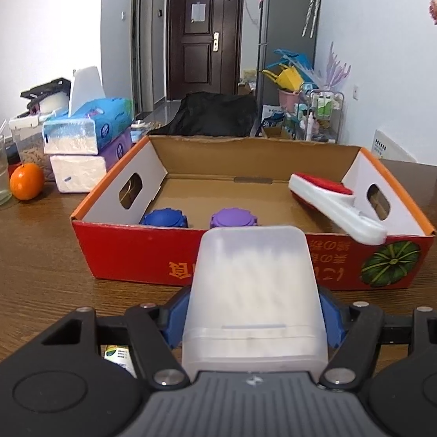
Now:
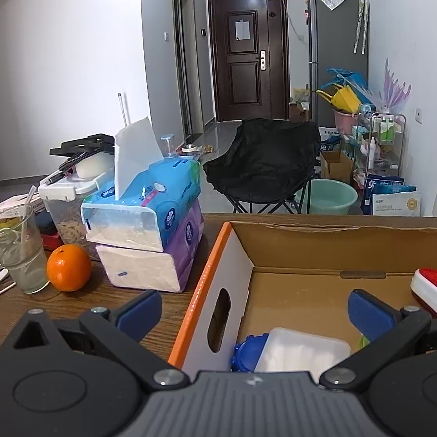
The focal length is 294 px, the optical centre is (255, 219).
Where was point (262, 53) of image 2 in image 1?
[215, 35]
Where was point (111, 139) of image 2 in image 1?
[69, 82]
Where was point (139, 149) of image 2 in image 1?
[88, 86]
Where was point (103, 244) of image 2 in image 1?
[56, 153]
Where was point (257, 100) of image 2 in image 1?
[208, 80]
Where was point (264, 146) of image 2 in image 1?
[205, 117]
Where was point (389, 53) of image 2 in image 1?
[334, 36]
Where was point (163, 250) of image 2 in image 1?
[98, 153]
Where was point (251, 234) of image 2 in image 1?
[164, 146]
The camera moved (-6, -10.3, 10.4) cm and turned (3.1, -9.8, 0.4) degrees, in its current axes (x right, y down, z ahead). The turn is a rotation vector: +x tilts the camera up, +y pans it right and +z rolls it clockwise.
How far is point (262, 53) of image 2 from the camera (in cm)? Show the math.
In image 1: (215, 35)
Lens distortion: too large to triangulate
Estimated depth ≈ 391.3 cm
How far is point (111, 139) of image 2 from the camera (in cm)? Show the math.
In image 1: (69, 82)
Lens distortion: too large to triangulate
Estimated depth ≈ 33.3 cm
